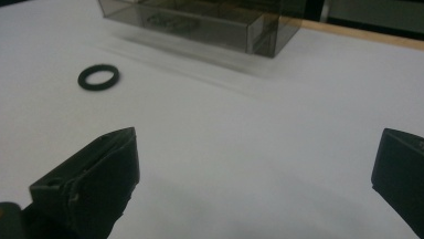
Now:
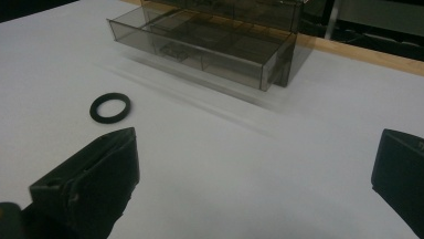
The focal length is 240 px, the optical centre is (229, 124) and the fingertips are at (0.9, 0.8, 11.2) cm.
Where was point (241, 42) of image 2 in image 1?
[227, 12]
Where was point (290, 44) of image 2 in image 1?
[276, 17]
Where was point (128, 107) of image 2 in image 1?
[116, 76]
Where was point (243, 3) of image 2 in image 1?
out of view
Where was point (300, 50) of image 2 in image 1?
[286, 22]
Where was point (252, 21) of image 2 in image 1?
out of view
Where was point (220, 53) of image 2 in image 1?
[206, 17]
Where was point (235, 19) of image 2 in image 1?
out of view
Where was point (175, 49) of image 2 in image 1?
[162, 19]
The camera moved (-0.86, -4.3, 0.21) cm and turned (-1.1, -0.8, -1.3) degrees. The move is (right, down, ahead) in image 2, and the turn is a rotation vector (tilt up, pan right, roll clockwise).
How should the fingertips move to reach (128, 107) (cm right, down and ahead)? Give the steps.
Same point in image 1: (116, 76)
Lens distortion: small
With the camera's turn undone = (116, 76) rotated by (1.1, 0.8, 1.3) degrees = (121, 69)
Parallax in y = 69 - 107 = -38 px
Pixels from centre = 69 - 124 = -55 px
Depth = (focal length × move down - pixels from centre × move ahead) / parallax = (240 × (-4.3) - (-55) × 0.21) / (-38) = (-1032 - (-11.55)) / (-38) = -1020.45 / (-38) = 26.9 cm
Right of the camera = (x - centre x) × depth / focal length = (128 - 229) × 26.9 / 240 = -11.3 cm
Down from the camera = (y - centre y) × depth / focal length = (107 - 124) × 26.9 / 240 = -1.9 cm
From the fingertips = (right, down, depth) - fingertips = (-11.3, -1.9, 26.9) - (0.9, 0.8, 11.2) = (-12.2, -2.7, 15.7) cm
Would closing now pinch that exact spot? no
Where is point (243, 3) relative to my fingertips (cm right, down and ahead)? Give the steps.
Same point in image 1: out of view, so can't triangulate
Depth by eye ≈ 27.1 cm
Right of the camera = (x - centre x) × depth / focal length = (243 - 229) × 27.1 / 240 = 1.6 cm
Down from the camera = (y - centre y) × depth / focal length = (3 - 124) × 27.1 / 240 = -13.7 cm
From the fingertips = (right, down, depth) - fingertips = (1.6, -13.7, 27.1) - (0.9, 0.8, 11.2) = (0.7, -14.5, 15.9) cm
Would closing now pinch that exact spot? no
